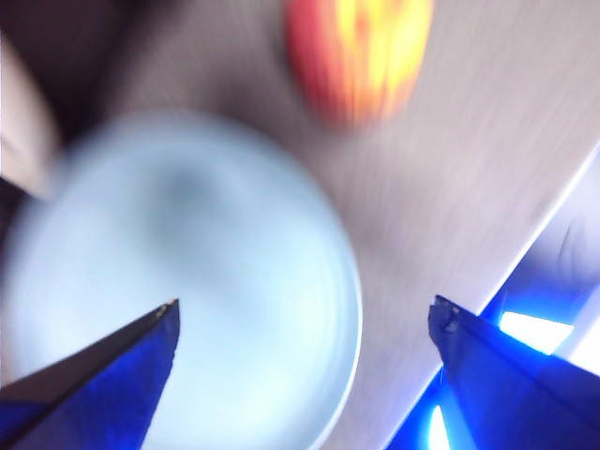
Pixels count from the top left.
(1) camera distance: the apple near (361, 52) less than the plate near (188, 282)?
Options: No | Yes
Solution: Yes
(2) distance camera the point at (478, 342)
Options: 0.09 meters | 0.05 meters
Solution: 0.09 meters
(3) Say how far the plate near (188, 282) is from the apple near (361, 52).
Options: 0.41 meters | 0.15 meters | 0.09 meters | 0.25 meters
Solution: 0.15 meters
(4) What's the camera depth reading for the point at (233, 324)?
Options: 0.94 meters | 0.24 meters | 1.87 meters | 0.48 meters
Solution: 0.24 meters
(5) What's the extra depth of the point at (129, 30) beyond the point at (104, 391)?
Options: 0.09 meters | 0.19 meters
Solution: 0.19 meters
